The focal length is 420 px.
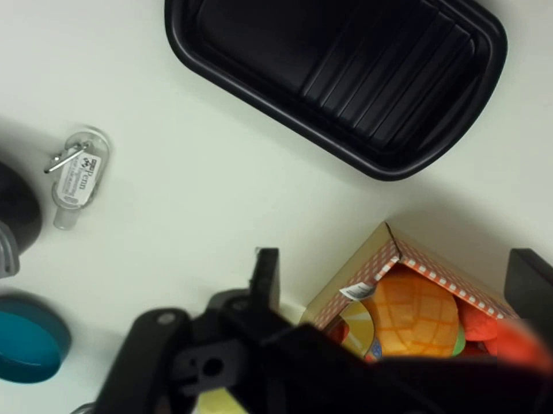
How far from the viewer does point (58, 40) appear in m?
0.361

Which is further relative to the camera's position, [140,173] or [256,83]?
[140,173]

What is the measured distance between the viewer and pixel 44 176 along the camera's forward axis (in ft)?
1.382

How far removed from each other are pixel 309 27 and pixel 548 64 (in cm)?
19.9

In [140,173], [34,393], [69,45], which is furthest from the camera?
[34,393]

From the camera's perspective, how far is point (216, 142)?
0.391 meters

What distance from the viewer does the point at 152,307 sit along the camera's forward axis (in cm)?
49.1

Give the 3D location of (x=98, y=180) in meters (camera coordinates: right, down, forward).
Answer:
(-0.168, -0.025, 0.415)

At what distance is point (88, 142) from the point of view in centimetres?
39.4

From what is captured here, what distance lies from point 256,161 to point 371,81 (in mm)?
126

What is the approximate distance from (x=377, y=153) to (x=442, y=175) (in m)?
0.072

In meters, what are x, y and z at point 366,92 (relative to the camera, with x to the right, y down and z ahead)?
(0.076, -0.097, 0.354)

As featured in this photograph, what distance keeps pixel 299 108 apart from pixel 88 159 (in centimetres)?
19.7

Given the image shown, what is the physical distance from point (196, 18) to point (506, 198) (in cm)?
32.1

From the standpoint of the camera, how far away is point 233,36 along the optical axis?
1.136ft

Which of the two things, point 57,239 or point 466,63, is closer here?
point 466,63

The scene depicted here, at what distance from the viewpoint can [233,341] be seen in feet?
0.362

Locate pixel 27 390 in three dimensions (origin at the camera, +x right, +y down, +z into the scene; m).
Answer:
(-0.323, 0.240, 0.579)

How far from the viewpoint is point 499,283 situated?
437 millimetres

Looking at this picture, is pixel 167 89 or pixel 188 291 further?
pixel 188 291

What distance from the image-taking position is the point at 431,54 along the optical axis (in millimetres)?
334

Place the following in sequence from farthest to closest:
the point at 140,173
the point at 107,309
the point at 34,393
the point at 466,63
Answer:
the point at 34,393 → the point at 107,309 → the point at 140,173 → the point at 466,63

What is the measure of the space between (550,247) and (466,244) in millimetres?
87
